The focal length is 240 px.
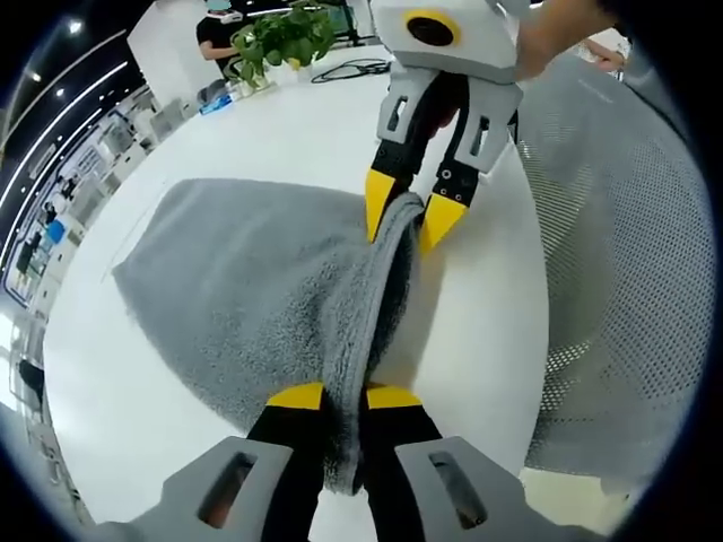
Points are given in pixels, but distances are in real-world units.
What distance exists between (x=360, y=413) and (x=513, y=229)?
0.566 feet

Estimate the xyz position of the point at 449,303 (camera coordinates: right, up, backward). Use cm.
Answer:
(5.9, -1.7, -14.1)

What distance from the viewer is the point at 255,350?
0.127 m

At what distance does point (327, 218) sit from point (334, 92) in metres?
0.417

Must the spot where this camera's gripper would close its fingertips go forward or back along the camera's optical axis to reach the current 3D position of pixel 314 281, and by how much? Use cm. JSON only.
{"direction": "forward", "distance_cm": 2.0}

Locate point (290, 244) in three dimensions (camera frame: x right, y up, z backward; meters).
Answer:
(-0.045, 0.022, -0.167)

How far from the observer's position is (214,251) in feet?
0.583

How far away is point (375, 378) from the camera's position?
12.6cm

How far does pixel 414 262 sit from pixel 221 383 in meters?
0.143

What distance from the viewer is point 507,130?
0.095 metres

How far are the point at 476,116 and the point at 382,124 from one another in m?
0.063

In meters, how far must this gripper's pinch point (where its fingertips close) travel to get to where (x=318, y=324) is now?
0.029

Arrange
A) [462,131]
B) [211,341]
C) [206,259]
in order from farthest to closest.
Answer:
[206,259], [211,341], [462,131]

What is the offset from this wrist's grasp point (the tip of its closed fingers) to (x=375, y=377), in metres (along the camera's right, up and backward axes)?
(0.015, -0.007, -0.002)

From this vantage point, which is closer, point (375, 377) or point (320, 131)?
point (375, 377)

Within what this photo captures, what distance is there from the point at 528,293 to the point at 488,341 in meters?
0.049

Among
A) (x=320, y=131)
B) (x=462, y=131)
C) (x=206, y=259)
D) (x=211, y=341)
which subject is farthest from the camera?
(x=320, y=131)

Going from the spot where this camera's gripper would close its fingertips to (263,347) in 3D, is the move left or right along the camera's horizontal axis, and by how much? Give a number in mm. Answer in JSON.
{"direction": "left", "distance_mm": 49}

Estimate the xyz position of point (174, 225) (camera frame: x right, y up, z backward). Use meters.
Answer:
(-0.203, 0.057, -0.212)

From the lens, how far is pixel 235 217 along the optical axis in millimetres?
195

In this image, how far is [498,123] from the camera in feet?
0.316

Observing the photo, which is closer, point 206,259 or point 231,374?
point 231,374

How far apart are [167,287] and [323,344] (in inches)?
6.32

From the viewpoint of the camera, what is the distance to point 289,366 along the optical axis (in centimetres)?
12.1

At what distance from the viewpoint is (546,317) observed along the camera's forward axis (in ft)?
0.397

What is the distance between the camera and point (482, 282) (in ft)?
0.469

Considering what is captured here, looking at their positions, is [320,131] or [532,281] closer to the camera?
[532,281]
